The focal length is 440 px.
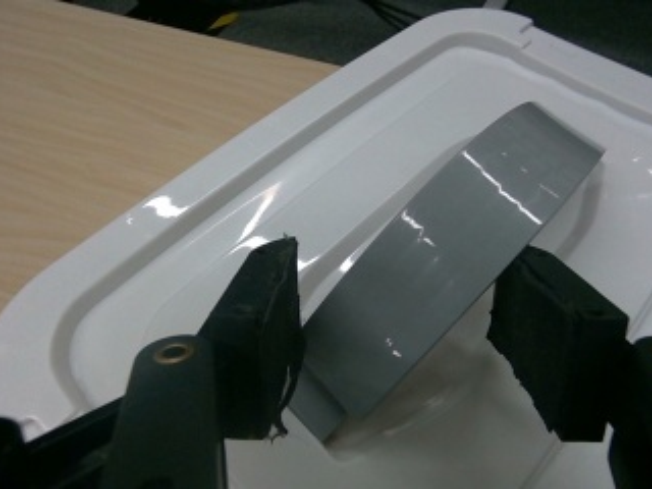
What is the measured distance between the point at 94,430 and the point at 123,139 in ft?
1.128

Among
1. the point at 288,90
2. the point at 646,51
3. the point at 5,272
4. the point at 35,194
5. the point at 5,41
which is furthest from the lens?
the point at 646,51

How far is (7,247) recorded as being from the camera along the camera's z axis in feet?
1.024

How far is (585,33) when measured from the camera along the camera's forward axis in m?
1.405

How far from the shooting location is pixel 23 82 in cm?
41.3

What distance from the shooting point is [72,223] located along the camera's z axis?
1.048 ft

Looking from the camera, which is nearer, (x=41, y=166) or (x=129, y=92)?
(x=41, y=166)

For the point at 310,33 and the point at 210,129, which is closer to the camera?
the point at 210,129

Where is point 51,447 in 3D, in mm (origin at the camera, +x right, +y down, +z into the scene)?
(-36, 27, 60)

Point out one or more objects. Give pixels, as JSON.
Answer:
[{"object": "glossy grey tape handle", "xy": [479, 204]}, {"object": "lid", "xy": [135, 267]}]

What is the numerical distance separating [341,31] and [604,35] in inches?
34.57

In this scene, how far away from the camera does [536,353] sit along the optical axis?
7.8 centimetres

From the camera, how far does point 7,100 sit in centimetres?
40.0

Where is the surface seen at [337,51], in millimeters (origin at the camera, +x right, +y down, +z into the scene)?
(40, -632, 1451)

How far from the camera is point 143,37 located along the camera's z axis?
43.8cm

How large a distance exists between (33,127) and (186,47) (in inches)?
5.82

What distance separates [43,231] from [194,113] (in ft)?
0.471

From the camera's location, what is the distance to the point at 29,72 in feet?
1.377
